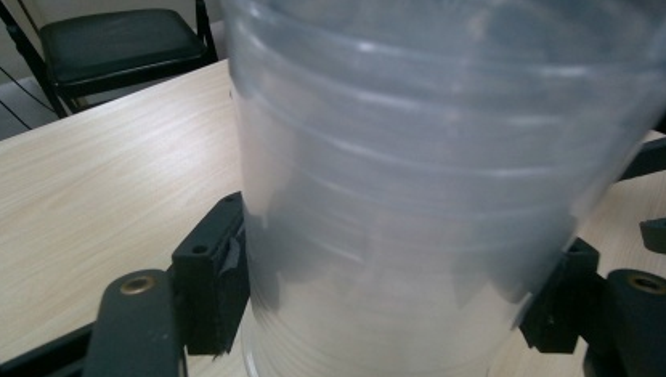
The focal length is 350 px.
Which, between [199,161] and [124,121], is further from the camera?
[124,121]

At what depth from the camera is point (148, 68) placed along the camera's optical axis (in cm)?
89.8

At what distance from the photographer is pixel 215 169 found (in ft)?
0.946

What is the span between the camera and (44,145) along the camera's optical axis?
0.300 metres

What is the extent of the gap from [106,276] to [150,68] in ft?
2.774

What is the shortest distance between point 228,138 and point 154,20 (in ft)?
3.208

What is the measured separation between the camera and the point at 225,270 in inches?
2.81

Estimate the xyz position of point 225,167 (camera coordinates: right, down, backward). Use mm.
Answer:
(-90, -17, -291)

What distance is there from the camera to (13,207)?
25.1 centimetres

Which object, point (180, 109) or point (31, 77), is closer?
point (180, 109)

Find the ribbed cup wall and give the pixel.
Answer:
[411, 158]

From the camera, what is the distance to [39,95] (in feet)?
3.611

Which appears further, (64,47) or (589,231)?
(64,47)

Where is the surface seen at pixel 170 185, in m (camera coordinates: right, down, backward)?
(-0.127, -0.003, -0.274)

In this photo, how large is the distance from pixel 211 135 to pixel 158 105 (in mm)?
79

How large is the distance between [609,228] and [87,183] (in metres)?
0.403

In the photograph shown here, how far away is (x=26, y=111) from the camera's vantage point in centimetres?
109.6

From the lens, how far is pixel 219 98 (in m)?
0.362
